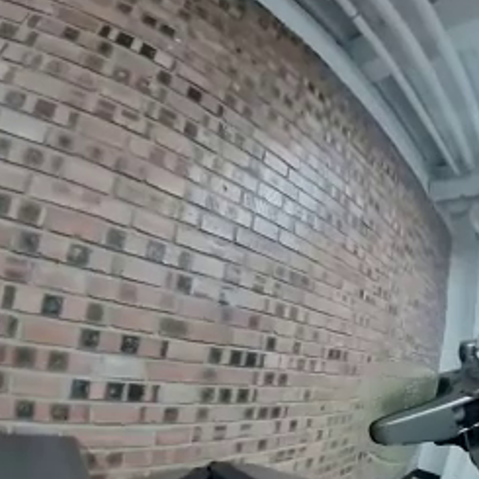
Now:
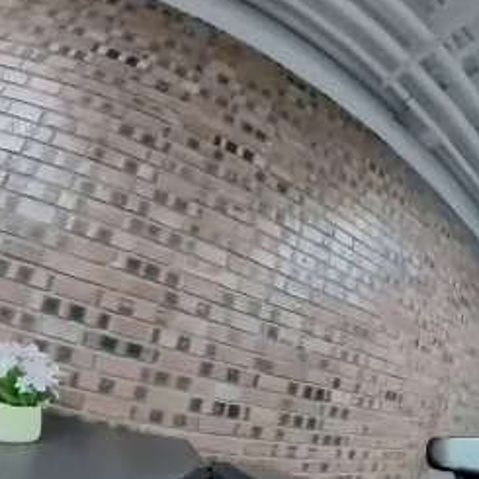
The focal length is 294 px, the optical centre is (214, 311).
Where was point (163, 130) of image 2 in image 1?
[29, 18]
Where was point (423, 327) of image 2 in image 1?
[367, 275]
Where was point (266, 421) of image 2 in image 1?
[183, 399]
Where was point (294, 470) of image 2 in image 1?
[225, 453]
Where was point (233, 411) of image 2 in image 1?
[135, 392]
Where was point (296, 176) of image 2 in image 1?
[214, 83]
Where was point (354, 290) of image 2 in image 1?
[290, 229]
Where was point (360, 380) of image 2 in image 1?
[300, 338]
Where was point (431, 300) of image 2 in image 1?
[376, 245]
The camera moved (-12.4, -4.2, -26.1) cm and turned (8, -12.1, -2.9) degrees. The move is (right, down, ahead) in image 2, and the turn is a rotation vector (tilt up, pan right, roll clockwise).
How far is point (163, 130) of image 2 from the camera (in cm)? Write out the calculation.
Same point in image 1: (29, 18)
Lens distortion: too large to triangulate
Depth ≈ 90.4 cm
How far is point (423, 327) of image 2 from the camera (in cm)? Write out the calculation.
Same point in image 1: (367, 275)
Lens distortion: too large to triangulate
Depth ≈ 144.7 cm
